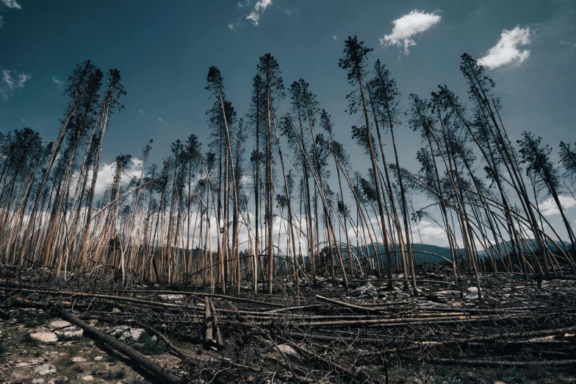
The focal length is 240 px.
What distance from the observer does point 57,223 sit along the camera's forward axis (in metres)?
12.6

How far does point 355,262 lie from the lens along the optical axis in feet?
37.2

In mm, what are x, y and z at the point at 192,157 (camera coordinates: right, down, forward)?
(-6080, -2230, 15492)

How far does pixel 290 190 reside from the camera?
23.9m

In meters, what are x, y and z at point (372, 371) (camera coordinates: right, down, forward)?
(1.14, 2.41, 3.25)

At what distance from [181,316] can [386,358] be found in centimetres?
364

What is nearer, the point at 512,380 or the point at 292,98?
the point at 512,380

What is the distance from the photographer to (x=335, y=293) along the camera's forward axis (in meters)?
8.98

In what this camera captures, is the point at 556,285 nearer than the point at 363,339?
No

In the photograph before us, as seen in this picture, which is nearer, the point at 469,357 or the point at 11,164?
the point at 469,357

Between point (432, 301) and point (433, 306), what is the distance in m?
1.99

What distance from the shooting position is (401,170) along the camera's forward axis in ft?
28.3

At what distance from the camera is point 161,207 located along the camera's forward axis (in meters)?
18.4

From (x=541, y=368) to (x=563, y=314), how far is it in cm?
192

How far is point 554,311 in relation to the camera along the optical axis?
443 centimetres

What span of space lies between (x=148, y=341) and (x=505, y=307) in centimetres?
670

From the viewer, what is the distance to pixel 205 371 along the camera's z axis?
2.74m

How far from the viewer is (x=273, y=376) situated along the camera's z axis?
227cm

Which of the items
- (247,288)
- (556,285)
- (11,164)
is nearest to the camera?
(556,285)

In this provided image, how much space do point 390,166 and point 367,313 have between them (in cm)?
1172

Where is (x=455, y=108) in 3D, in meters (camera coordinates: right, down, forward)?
(7.19, -3.59, 10.43)

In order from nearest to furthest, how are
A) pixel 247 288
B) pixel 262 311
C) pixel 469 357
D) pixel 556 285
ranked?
1. pixel 469 357
2. pixel 262 311
3. pixel 556 285
4. pixel 247 288

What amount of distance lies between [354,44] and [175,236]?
14485 mm
